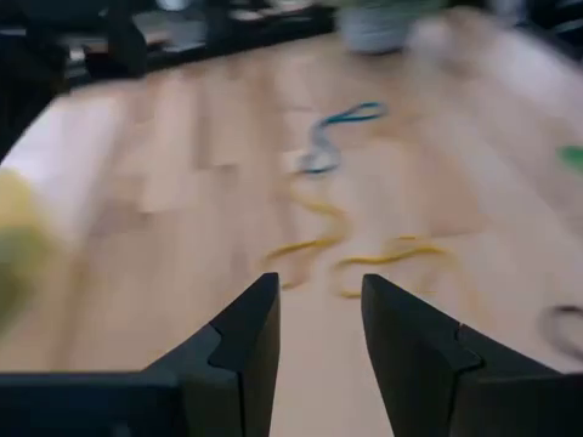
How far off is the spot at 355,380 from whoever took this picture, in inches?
8.4 in
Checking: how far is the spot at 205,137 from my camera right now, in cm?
41.7 cm
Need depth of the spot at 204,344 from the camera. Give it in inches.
2.6 in
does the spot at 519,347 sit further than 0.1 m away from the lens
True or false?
True
